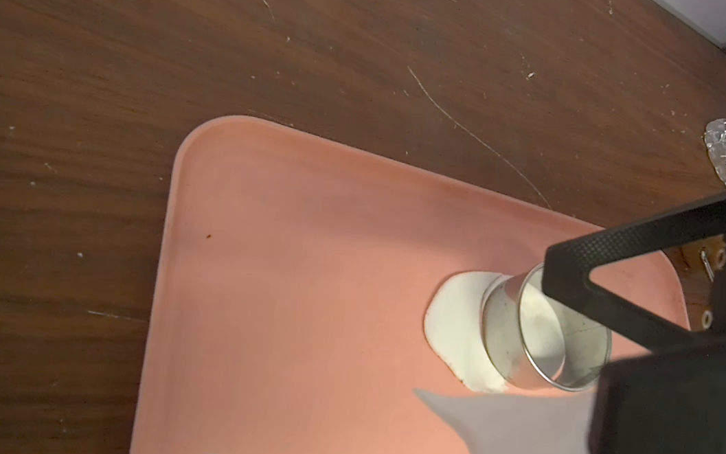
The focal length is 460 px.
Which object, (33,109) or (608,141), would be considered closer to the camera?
(33,109)

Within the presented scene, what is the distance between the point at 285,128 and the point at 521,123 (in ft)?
0.643

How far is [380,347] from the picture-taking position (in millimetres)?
237

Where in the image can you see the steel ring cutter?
(540, 336)

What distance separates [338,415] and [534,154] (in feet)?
0.795

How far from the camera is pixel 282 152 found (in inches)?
9.99

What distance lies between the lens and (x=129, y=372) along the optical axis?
19.0cm

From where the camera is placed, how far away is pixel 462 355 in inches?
10.02

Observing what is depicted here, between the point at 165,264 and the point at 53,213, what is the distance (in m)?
0.044

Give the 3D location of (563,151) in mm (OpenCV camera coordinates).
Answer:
(169, -58, 369)

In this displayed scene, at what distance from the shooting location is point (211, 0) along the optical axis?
0.270 meters

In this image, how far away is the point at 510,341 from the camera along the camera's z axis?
260mm

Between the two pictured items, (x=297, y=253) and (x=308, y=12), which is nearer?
(x=297, y=253)

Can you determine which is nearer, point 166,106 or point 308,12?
point 166,106

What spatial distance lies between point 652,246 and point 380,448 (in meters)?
0.152

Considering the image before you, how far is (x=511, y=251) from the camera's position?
0.988 feet

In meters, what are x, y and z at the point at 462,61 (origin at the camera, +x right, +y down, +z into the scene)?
(0.078, -0.116, 0.350)

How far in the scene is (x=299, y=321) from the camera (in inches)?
8.84
